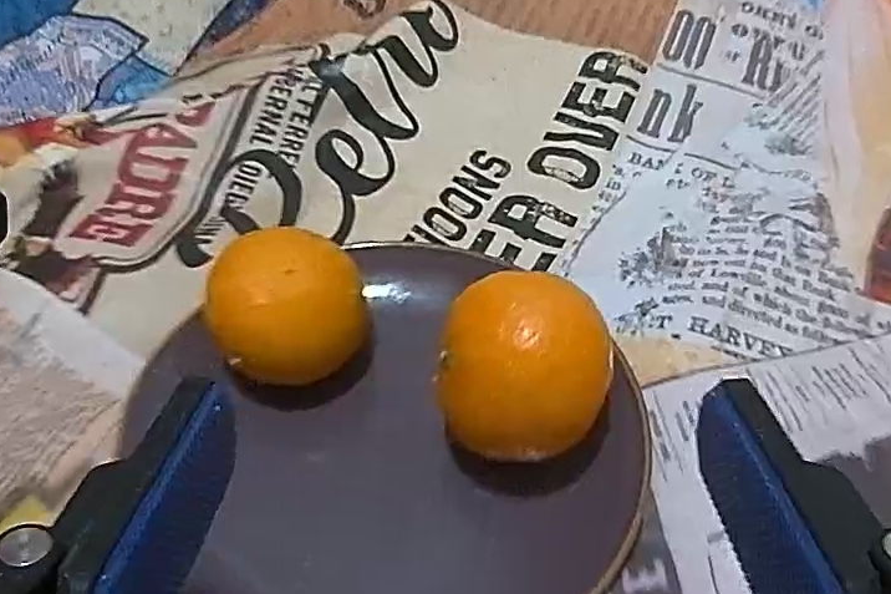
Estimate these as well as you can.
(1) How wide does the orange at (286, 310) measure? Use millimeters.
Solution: The width across the orange at (286, 310) works out to 63 mm.
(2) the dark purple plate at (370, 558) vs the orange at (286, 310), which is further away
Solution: Measured from the camera, the farther of the dark purple plate at (370, 558) and the orange at (286, 310) is the orange.
